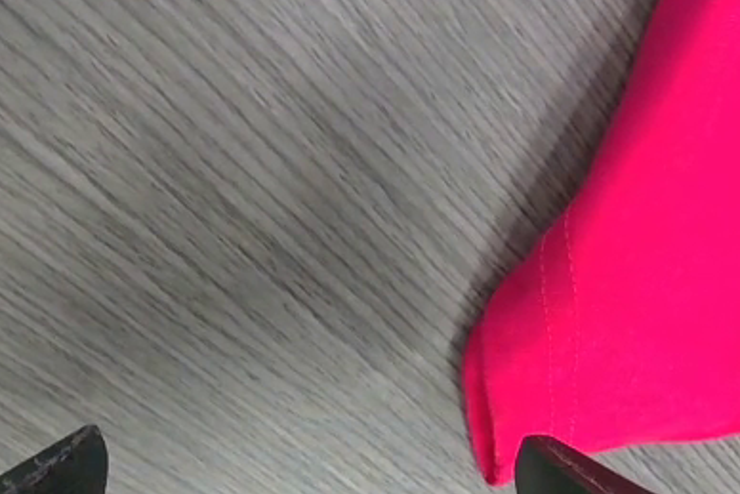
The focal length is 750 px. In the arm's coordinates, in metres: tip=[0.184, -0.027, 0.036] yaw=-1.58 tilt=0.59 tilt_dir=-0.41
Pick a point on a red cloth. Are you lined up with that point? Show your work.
Red cloth: at (737, 279)
Where the gripper would land: (287, 400)
Error right in the image ≈ 0.110 m
Error up in the image ≈ 0.025 m
Image right, in the arm's axes = (cos(yaw), sin(yaw)) = (cos(-1.58), sin(-1.58)) = (-0.009, -1.000)
Image up, in the arm's axes = (-sin(yaw), cos(yaw)) = (1.000, -0.009)
Move = error right * image right + error up * image up = 0.110 * (-0.009, -1.000) + 0.025 * (1.000, -0.009) = (0.024, -0.110) m
Target = tip + move = (0.184, -0.027) + (0.024, -0.110) = (0.208, -0.137) m
Distance to move = sqrt(0.024^2 + (-0.110)^2) = 0.113 m
Lined up (within 0.02 m)? 0.113 >= 0.02, so no
